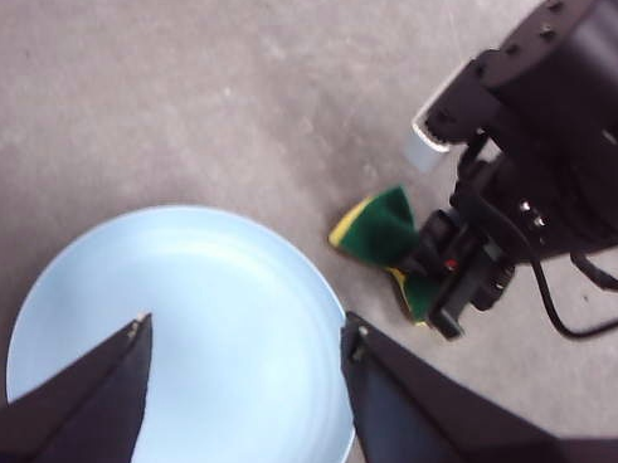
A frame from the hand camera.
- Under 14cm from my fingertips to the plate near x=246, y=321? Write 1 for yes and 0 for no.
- 0
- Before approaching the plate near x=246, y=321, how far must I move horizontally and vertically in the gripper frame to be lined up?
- left by 0.1cm; down by 12.1cm
